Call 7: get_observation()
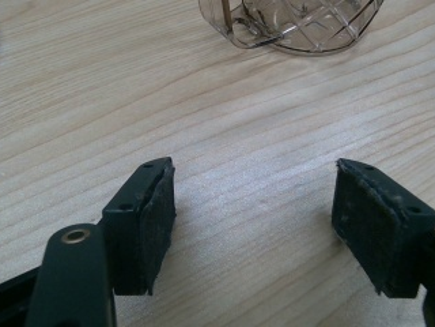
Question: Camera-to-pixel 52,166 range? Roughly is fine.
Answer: ~12cm

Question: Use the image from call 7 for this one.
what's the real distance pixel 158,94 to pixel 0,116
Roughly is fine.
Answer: ~7cm

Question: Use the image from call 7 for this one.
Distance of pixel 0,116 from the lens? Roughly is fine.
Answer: ~13cm

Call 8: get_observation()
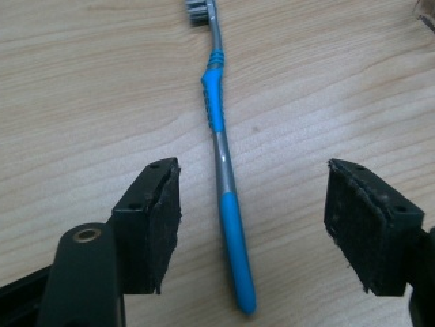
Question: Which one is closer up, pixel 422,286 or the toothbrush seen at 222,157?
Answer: Pixel 422,286

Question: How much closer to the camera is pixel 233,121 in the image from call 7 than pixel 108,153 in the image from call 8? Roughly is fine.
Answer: 2cm

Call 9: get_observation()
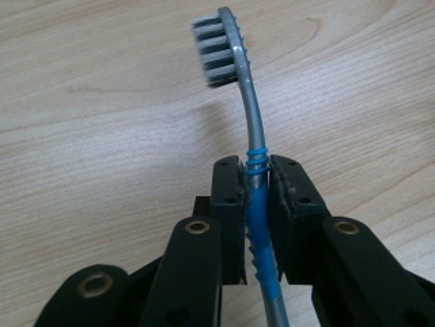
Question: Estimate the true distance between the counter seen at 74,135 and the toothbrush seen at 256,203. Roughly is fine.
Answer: ~10cm

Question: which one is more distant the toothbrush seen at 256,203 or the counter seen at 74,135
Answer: The counter

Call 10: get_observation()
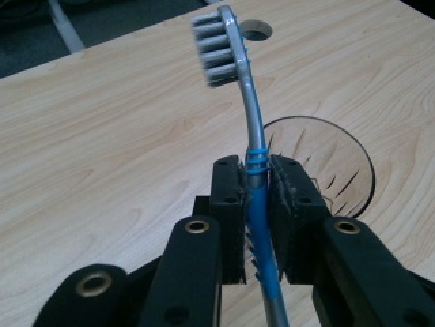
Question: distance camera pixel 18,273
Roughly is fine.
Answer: ~23cm

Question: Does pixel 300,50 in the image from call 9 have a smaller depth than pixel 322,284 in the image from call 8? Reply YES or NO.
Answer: NO

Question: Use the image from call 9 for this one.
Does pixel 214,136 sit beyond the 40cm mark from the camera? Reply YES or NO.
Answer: NO

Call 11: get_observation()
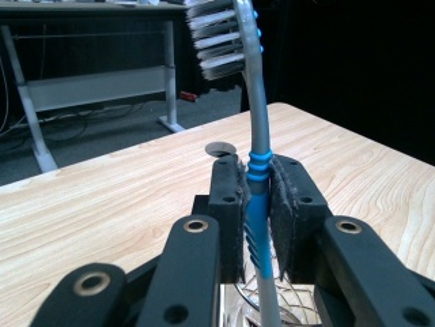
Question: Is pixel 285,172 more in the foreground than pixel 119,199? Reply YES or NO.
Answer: YES

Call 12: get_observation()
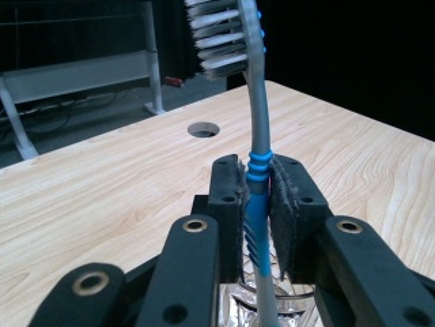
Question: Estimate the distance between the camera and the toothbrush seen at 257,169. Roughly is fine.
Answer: ~10cm

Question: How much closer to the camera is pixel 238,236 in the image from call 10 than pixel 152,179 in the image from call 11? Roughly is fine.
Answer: 32cm

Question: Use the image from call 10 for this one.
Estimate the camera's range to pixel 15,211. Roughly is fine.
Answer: ~26cm

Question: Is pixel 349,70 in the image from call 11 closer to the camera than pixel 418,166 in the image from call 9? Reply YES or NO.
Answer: NO

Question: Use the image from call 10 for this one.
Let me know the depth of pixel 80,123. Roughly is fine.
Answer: ~31cm

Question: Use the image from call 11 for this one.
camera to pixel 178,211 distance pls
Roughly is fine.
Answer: ~35cm

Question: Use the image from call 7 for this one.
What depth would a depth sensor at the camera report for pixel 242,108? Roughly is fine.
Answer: ~13cm

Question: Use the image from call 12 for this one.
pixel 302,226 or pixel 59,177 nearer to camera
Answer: Pixel 302,226

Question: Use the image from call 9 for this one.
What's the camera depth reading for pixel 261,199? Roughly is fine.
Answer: ~10cm

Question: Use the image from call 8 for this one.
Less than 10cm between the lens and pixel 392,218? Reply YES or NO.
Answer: YES

